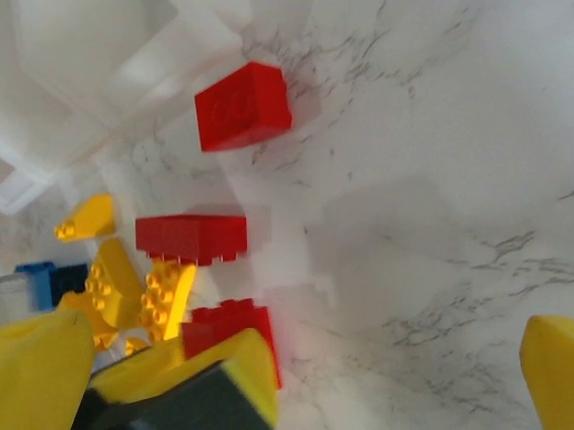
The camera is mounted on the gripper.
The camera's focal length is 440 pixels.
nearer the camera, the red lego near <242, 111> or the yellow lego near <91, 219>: the red lego
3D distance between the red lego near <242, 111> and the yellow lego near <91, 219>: 8 inches
